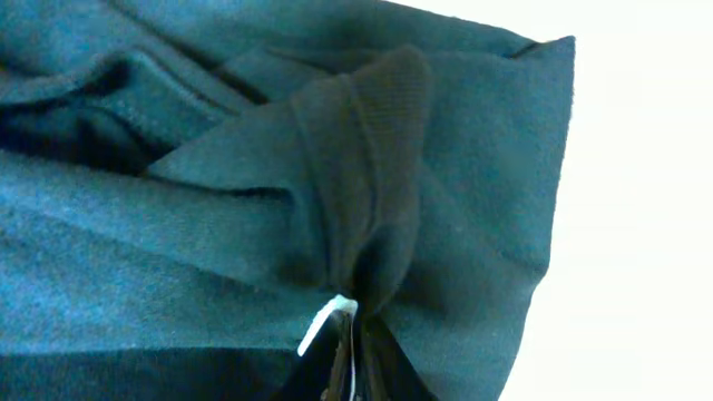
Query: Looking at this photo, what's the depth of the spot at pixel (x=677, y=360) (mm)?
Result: 138
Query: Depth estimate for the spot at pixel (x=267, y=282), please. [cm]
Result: 10.4
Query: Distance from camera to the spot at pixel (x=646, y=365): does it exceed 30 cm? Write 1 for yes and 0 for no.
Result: 0
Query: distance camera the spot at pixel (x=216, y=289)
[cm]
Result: 10.5
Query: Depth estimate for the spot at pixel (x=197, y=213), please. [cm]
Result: 9.9
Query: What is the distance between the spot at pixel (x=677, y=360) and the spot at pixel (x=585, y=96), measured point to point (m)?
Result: 0.111
